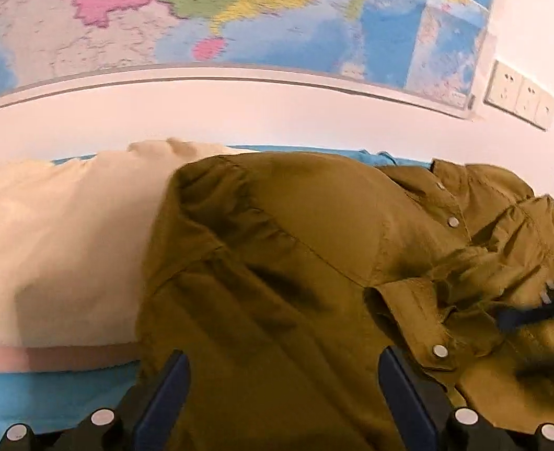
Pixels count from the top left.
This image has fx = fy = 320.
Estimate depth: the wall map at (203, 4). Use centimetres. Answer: 31.0 centimetres
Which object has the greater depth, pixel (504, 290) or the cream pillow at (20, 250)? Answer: pixel (504, 290)
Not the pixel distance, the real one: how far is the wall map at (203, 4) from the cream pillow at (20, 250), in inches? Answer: 12.7 inches
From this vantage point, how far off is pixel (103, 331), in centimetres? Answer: 19.1 centimetres
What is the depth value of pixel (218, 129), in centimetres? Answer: 41.6 centimetres
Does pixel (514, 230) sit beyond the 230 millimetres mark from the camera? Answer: yes
